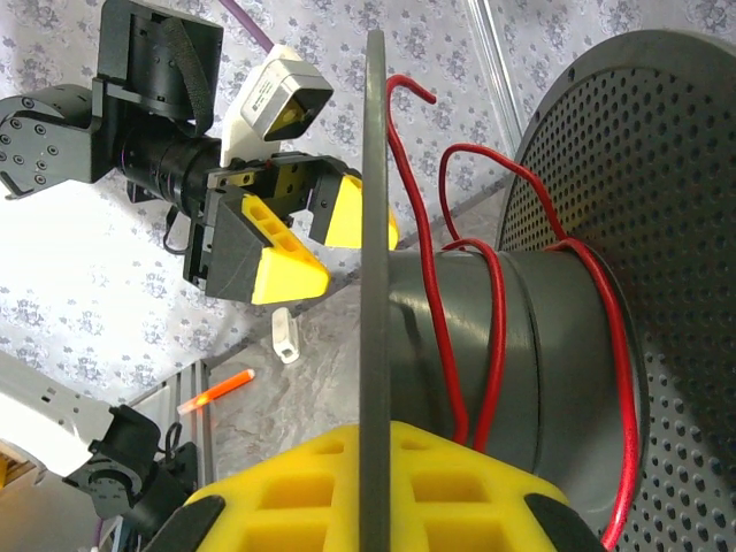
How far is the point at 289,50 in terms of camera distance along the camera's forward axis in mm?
258

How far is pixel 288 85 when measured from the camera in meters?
0.243

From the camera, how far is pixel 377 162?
2.94 inches

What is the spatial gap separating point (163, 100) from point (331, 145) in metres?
0.487

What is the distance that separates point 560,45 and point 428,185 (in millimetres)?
309

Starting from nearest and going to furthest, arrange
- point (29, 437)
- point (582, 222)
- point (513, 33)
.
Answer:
1. point (582, 222)
2. point (29, 437)
3. point (513, 33)

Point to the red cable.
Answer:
[503,323]

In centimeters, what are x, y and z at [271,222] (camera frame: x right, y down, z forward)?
(-5.2, -2.9, 24.1)

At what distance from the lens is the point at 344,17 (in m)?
0.693

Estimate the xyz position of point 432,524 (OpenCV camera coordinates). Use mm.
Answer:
(8, 32, 58)

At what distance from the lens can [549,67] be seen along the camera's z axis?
707 millimetres

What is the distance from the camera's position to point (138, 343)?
2.536ft

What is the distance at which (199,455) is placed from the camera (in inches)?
23.98

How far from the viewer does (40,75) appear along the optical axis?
1.830 feet

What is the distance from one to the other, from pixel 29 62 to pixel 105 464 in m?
0.489

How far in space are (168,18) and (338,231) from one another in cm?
17.3

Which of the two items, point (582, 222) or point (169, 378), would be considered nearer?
point (582, 222)
